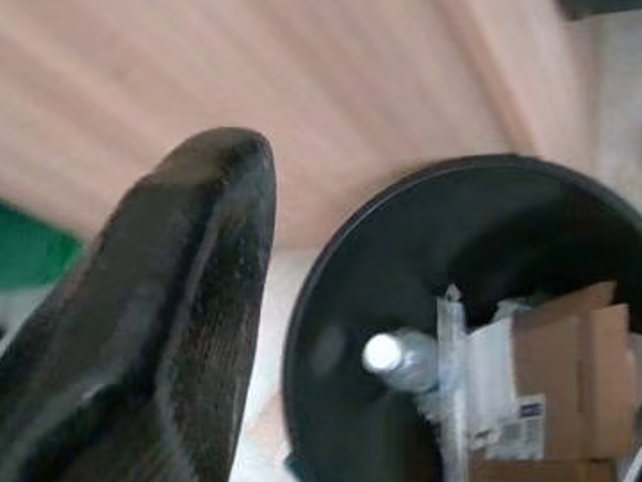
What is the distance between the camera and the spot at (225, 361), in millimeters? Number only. 77
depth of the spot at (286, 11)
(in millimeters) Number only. 364
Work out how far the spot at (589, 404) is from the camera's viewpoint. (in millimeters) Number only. 519
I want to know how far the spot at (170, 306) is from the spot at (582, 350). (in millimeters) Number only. 516
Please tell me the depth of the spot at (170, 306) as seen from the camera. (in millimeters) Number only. 64
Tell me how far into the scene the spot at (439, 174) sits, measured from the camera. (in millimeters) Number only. 491
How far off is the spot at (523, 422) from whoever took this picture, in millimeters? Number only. 578
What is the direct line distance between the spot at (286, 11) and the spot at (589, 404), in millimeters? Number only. 355
